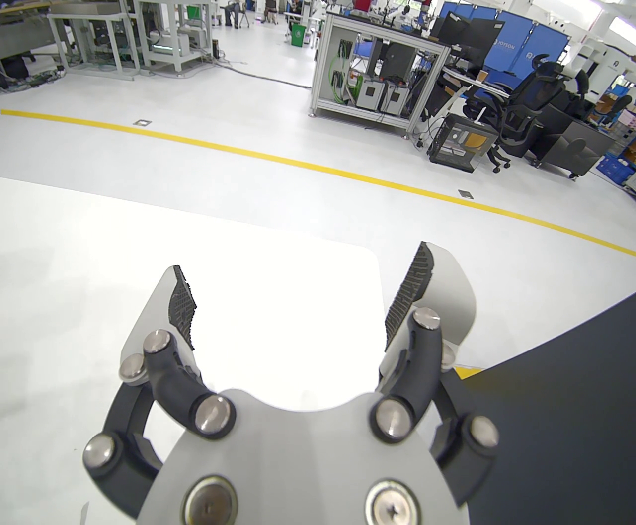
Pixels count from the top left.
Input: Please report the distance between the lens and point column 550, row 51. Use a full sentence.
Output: Along the camera's viewing axis, point column 550, row 51 is 3.95 m out.
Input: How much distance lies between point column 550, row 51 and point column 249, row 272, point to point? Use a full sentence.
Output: The 3D distance between point column 550, row 51 and point column 249, row 272 comes to 7.15 m.
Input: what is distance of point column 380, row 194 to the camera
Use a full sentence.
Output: The camera is separated from point column 380, row 194 by 1.85 m.
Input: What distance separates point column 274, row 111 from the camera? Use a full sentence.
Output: Point column 274, row 111 appears at a camera distance of 2.56 m.
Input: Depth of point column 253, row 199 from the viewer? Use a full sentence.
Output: By my estimate, point column 253, row 199 is 1.55 m from the camera.
